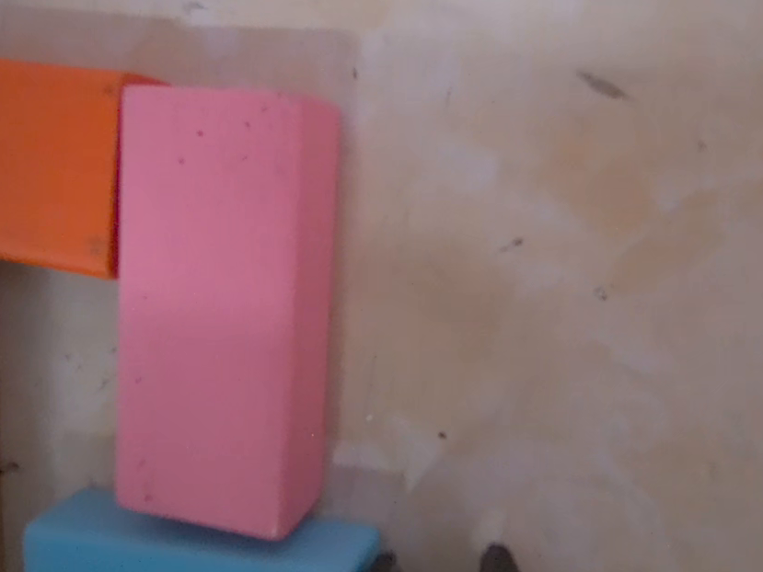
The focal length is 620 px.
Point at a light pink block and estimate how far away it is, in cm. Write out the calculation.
Location: (228, 157)
Endpoints: (213, 526), (232, 90)
Apparent size = √((232 − 213)² + (526 − 90)²) = 436 px
True size ≈ 5.9 cm
Distance from the camera = focal length × true size / apparent size = 620 × 5.9 / 436 = 8.4 cm
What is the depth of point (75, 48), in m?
0.109
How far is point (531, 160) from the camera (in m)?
0.092
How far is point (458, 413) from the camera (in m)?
0.097
